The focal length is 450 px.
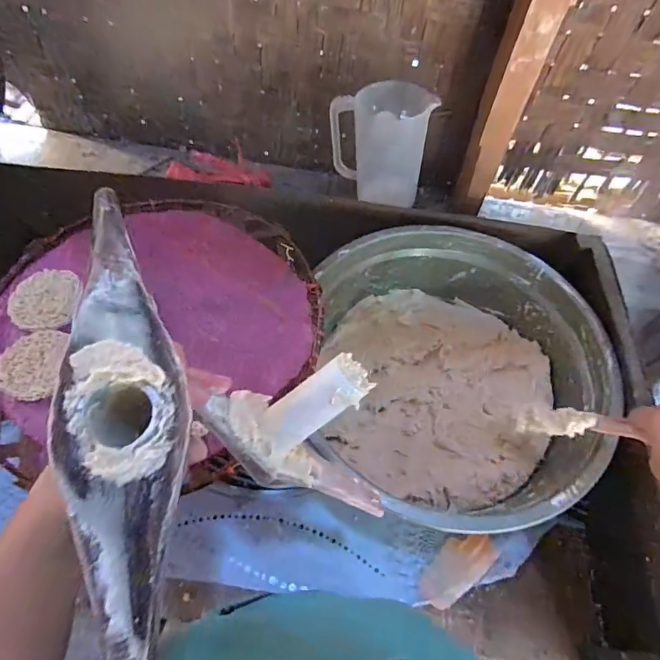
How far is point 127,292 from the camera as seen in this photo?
24.7 centimetres

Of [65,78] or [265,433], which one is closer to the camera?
[265,433]

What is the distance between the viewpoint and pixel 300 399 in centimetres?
30.6

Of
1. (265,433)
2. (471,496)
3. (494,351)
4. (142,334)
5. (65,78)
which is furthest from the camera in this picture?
(65,78)

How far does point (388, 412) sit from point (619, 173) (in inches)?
22.72

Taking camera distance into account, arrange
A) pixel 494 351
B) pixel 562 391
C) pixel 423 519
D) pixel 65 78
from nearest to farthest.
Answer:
pixel 423 519 → pixel 562 391 → pixel 494 351 → pixel 65 78

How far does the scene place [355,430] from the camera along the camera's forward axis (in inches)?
25.17

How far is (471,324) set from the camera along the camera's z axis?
72.3 cm

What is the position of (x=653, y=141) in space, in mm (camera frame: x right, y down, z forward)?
(514, -299, 716)

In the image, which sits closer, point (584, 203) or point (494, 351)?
point (494, 351)

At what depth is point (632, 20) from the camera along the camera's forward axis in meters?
0.579

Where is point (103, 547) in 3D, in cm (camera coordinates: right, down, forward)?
(-10.4, 10.0, 20.8)

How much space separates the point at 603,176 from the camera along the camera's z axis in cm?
78.4

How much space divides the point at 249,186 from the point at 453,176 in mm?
351

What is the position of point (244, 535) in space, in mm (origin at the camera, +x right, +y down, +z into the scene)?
(-113, 271, 596)

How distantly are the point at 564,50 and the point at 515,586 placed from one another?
716mm

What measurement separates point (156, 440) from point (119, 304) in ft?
0.253

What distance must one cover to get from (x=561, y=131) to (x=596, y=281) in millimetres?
269

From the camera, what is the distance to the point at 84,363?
9.14 inches

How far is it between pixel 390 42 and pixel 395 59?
0.025 meters

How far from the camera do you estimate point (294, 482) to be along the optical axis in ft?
1.034

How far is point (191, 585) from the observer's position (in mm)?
558

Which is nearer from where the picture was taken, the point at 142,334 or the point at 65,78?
the point at 142,334
